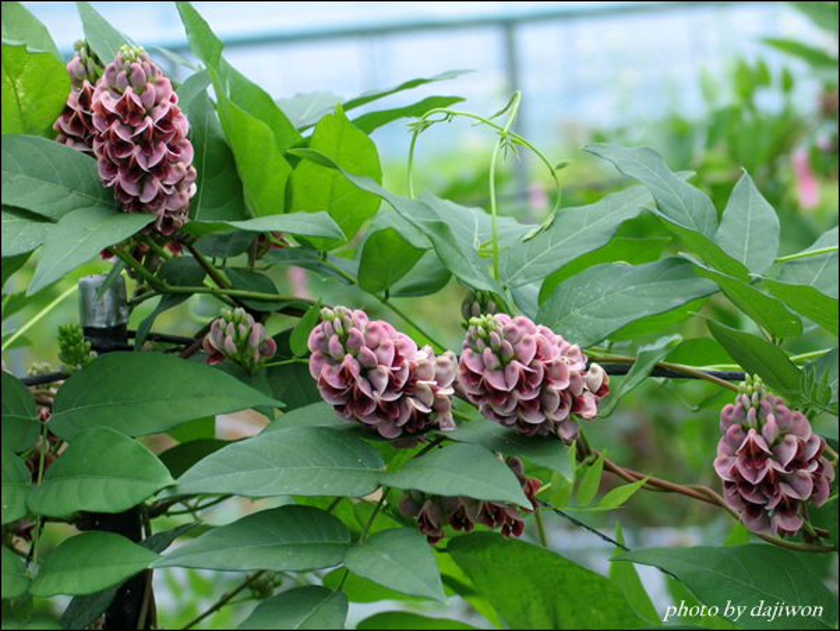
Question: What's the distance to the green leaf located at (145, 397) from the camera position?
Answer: 46.6cm

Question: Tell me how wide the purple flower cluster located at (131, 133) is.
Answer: 3.5cm

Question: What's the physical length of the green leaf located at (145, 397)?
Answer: 7.5cm

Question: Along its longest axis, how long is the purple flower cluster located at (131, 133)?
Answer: 7.3cm

